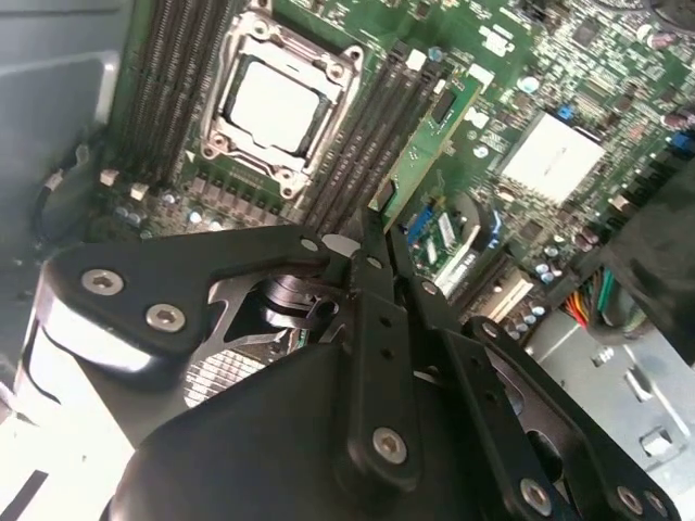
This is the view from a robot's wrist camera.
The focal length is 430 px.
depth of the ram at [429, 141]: 6.5in
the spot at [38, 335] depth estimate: 2.9in
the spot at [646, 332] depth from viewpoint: 9.3in
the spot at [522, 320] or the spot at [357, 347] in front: the spot at [357, 347]
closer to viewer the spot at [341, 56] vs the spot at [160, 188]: the spot at [341, 56]
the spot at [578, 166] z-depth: 9.9in
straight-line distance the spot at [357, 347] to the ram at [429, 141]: 4.2in
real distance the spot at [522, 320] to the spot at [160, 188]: 10.7in
